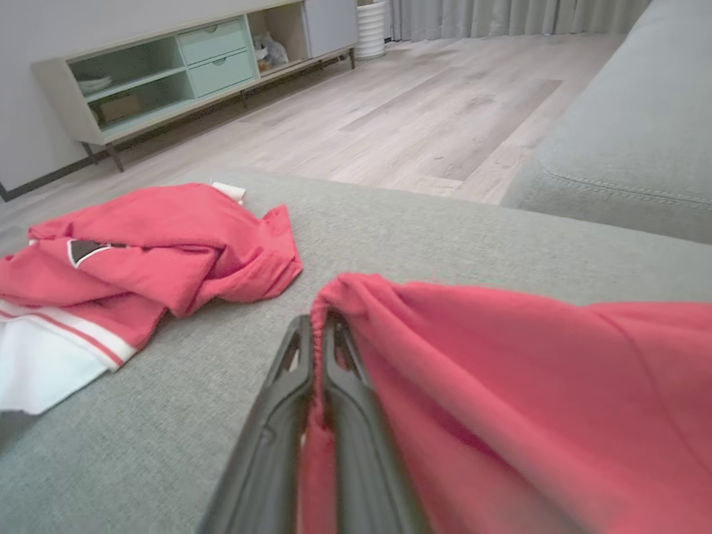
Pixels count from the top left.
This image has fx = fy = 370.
Seen from the camera, the sideboard at <188, 67> lies at a depth of 5.9 ft.
Comparing the point at <329, 32> and the point at <166, 38>, the more distant object is the point at <329, 32>.
The point at <434, 128> is at a depth of 5.2 ft.
From the camera's viewpoint, the farther of the point at <372, 41> and the point at <243, 260> is the point at <372, 41>.
The camera is separated from the point at <318, 97> by 7.5 ft.
The point at <222, 233> sits 0.8 ft from the camera.
